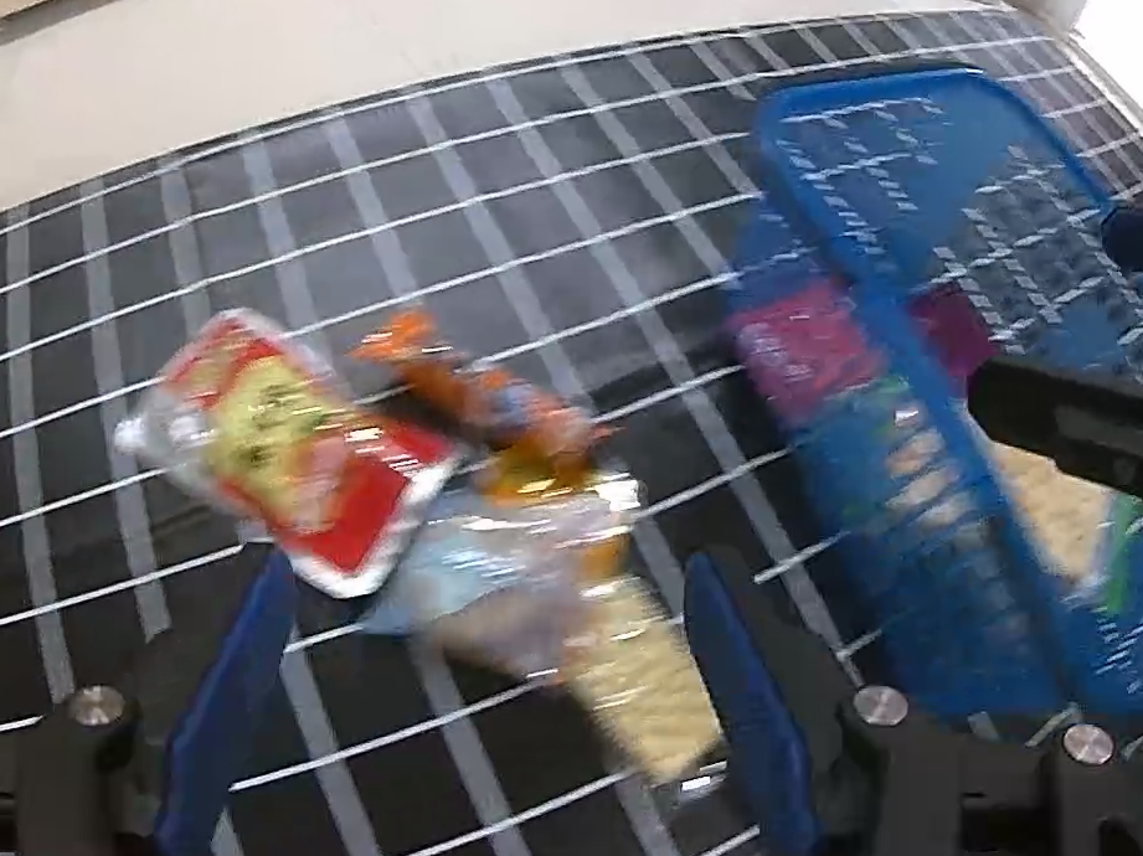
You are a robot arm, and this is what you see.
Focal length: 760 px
The basket @ x=907, y=132, when compared with the red-and-yellow bag @ x=287, y=467 in the photo, sits on the right.
Which way the red-and-yellow bag @ x=287, y=467 moves to reach the orange pack, left or right in the image: right.
In image terms, the vertical direction the orange pack must move to reach the basket @ x=907, y=132 is up.
